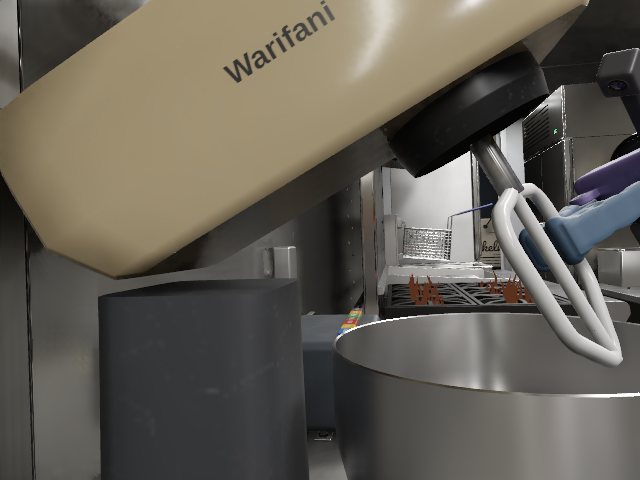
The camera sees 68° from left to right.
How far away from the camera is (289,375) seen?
0.285 m

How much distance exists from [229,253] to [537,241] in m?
0.200

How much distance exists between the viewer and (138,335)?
0.248 meters

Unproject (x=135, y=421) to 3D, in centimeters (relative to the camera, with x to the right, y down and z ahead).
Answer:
(-9.6, 9.4, 24.8)

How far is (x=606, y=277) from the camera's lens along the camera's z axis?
327.2cm

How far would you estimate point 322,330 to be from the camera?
706mm

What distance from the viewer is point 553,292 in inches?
68.02

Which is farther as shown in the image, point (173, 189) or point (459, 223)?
point (459, 223)

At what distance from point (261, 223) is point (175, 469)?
14.3 centimetres

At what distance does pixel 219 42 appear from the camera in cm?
23.2

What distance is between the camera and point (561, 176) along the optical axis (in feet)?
11.889

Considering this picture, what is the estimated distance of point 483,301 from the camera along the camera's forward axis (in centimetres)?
163.1

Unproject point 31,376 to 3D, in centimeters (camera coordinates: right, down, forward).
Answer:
(-18.1, 8.6, 30.0)

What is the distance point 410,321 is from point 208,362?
17.2cm

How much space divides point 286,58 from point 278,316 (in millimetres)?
135

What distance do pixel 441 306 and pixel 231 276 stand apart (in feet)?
3.327

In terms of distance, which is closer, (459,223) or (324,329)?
(324,329)

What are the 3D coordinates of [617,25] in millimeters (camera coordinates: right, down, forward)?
(2232, -1609, 3580)

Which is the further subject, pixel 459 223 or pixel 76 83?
pixel 459 223

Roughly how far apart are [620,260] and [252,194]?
3.451 m

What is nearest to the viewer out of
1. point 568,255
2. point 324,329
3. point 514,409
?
point 514,409

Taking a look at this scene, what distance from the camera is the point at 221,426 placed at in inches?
9.46

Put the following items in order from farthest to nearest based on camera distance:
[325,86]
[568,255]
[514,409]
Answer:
[568,255], [325,86], [514,409]
